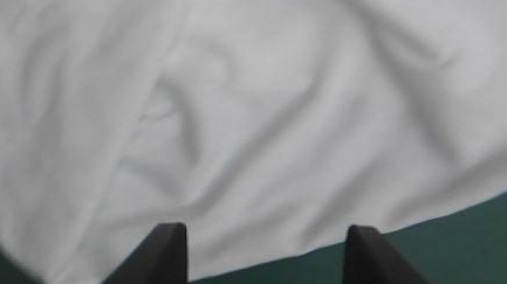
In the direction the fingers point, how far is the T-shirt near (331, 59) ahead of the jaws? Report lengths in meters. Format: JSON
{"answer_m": 0.159}
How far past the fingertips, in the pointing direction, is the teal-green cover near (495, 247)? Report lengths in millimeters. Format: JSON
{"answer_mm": 129}
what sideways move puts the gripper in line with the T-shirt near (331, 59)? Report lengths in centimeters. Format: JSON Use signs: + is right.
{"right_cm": 3.2}
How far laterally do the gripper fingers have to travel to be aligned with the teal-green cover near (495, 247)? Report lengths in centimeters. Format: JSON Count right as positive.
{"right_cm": 10.9}
